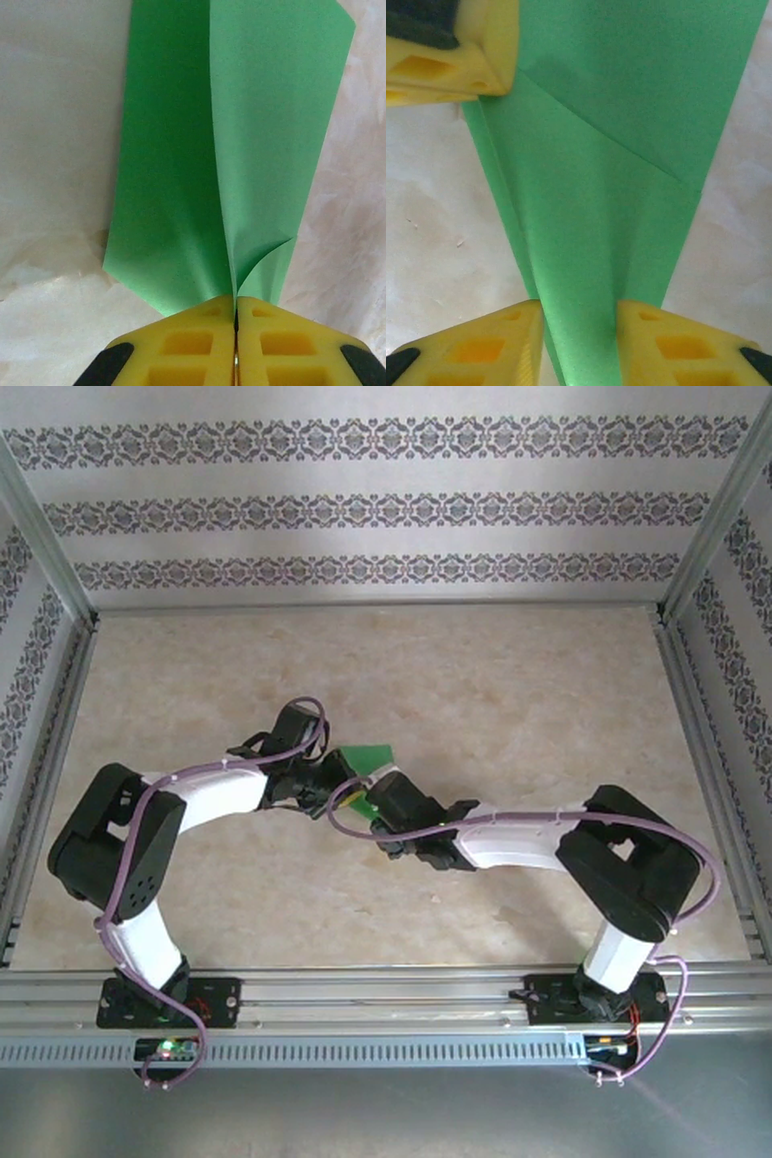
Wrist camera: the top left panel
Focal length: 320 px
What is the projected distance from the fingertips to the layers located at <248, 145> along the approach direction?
About 4.0 centimeters.
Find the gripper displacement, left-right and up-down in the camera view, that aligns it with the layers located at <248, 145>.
0.4 centimeters right; 3.9 centimeters up.
